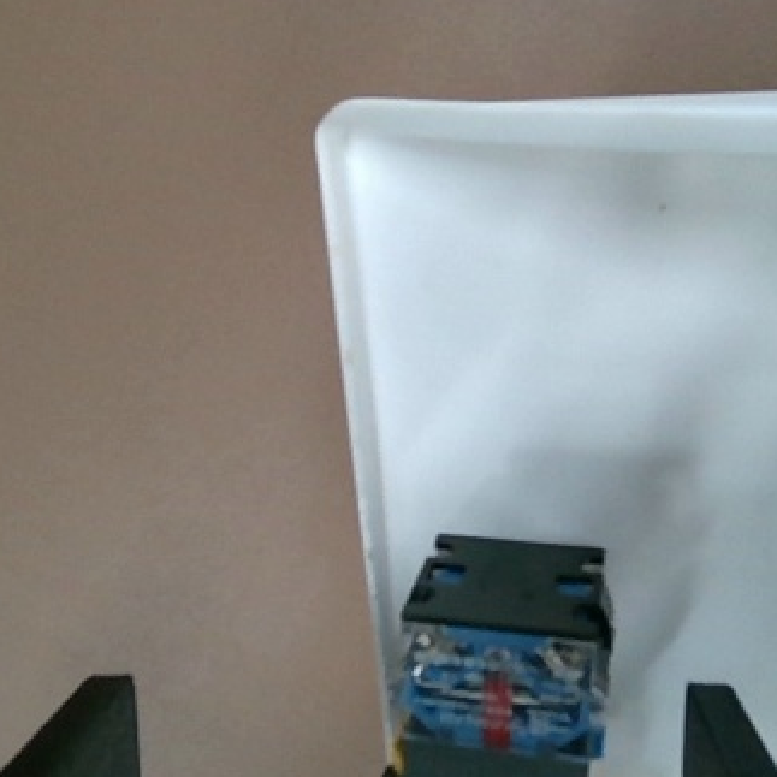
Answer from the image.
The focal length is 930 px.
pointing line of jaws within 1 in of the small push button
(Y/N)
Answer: Y
